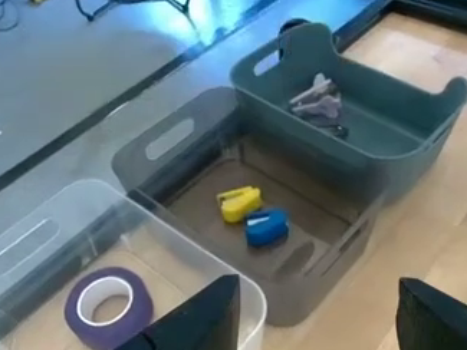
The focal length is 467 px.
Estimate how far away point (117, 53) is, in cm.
223.4
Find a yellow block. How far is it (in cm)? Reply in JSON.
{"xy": [237, 204], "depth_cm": 42.2}
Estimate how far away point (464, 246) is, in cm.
40.4
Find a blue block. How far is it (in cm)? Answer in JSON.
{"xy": [267, 229], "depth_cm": 40.3}
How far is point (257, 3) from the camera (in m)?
2.486
